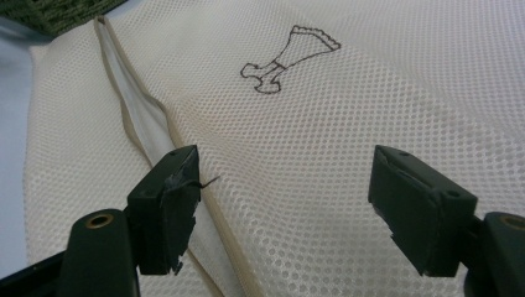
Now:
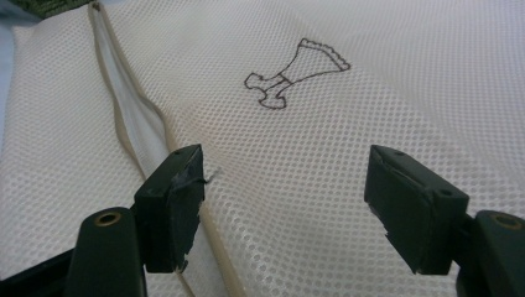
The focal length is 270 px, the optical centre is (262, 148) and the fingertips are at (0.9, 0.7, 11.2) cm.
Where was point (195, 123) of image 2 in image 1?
[195, 113]
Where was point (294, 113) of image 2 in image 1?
[288, 95]
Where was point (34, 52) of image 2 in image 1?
[49, 67]
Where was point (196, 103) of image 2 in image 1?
[196, 95]
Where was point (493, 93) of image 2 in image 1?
[489, 55]
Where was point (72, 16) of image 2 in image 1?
[80, 31]
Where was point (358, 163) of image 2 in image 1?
[358, 140]
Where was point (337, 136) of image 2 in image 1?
[331, 111]
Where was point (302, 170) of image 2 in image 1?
[302, 148]
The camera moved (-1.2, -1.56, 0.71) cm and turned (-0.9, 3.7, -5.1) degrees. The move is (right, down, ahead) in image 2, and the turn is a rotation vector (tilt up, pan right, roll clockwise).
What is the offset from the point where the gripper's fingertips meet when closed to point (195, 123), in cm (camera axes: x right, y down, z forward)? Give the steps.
Same point in image 1: (195, 113)
Lens distortion: small
Without the rotation = (195, 113) rotated by (0.9, -3.7, 5.1) degrees = (180, 101)
Shift in y = 101 - 123 = -22 px
Pixels from centre = 101 - 148 = -47 px
Depth = (focal length × move down - pixels from centre × move ahead) / shift = (270 × (-1.56) - (-47) × 0.71) / (-22) = (-421.2 - (-33.37)) / (-22) = -387.83 / (-22) = 17.6 cm
Right of the camera = (x - centre x) × depth / focal length = (195 - 262) × 17.6 / 270 = -4.4 cm
Down from the camera = (y - centre y) × depth / focal length = (123 - 148) × 17.6 / 270 = -1.6 cm
Offset = (right, down, depth) - fingertips = (-4.4, -1.6, 17.6) - (0.9, 0.7, 11.2) = (-5.3, -2.3, 6.4) cm
Between the fingers? no
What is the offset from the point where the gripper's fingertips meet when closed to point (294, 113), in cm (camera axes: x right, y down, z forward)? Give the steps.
Same point in image 1: (288, 95)
Lens distortion: small
Without the rotation = (288, 95) rotated by (0.9, -3.7, 5.1) degrees = (275, 93)
Shift in y = 93 - 113 = -20 px
Pixels from centre = 93 - 148 = -55 px
Depth = (focal length × move down - pixels from centre × move ahead) / shift = (270 × (-1.56) - (-55) × 0.71) / (-20) = (-421.2 - (-39.05)) / (-20) = -382.15 / (-20) = 19.1 cm
Right of the camera = (x - centre x) × depth / focal length = (294 - 262) × 19.1 / 270 = 2.3 cm
Down from the camera = (y - centre y) × depth / focal length = (113 - 148) × 19.1 / 270 = -2.5 cm
Offset = (right, down, depth) - fingertips = (2.3, -2.5, 19.1) - (0.9, 0.7, 11.2) = (1.4, -3.2, 7.9) cm
Between the fingers? no
